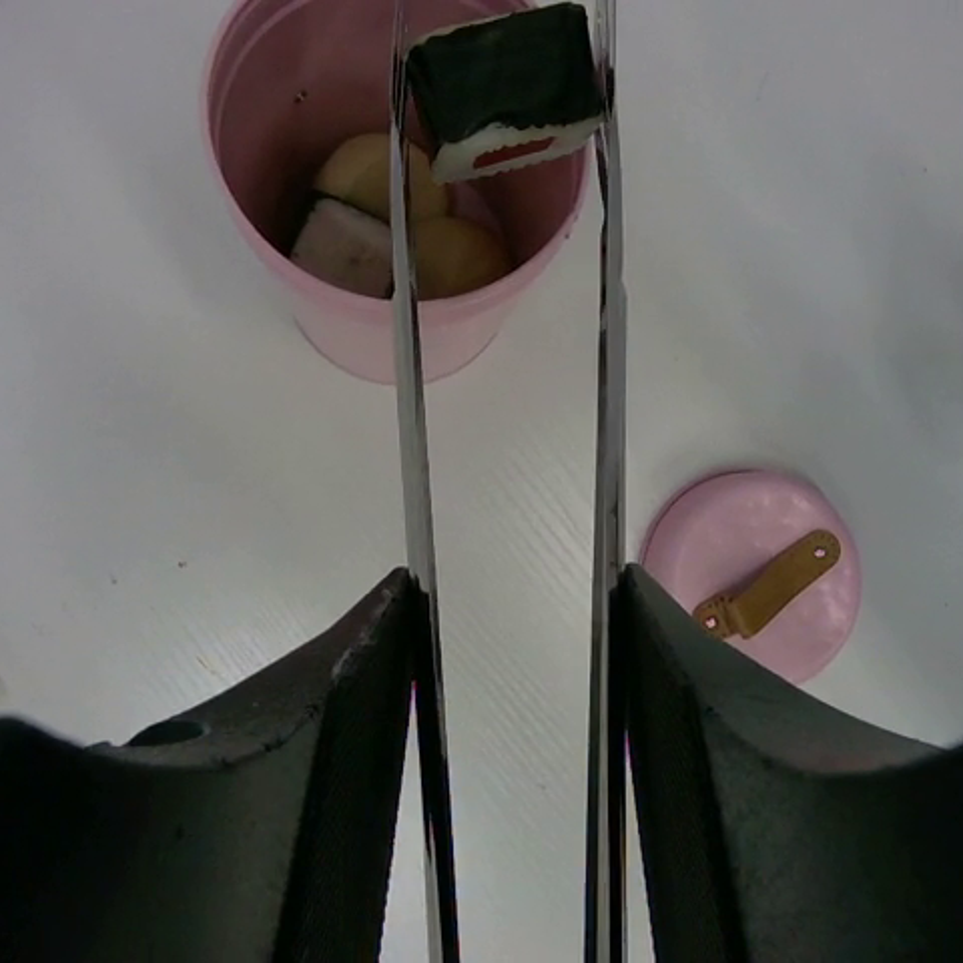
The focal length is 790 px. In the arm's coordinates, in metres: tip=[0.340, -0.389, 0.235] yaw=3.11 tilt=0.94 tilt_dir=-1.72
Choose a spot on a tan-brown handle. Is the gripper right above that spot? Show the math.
Tan-brown handle: pixel (797, 566)
Going straight down, the gripper lands at: (444, 550)
Error right in the image ≈ 0.162 m
Error up in the image ≈ -0.010 m
Image right, in the arm's axes = (cos(yaw), sin(yaw)) = (cos(3.11), sin(3.11)) = (-1.000, 0.032)
Image up, in the arm's axes = (-sin(yaw), cos(yaw)) = (-0.032, -1.000)
Move = error right × image right + error up × image up = 0.162 × (-1.000, 0.032) + (-0.010) × (-0.032, -1.000) = (-0.162, 0.015) m
Target = tip + move = (0.340, -0.389) + (-0.162, 0.015) = (0.178, -0.374) m
Length of the move = √((-0.162)² + 0.015²) = 0.163 m
Lined up (within 0.02 m)? 0.163 ≥ 0.02, so no
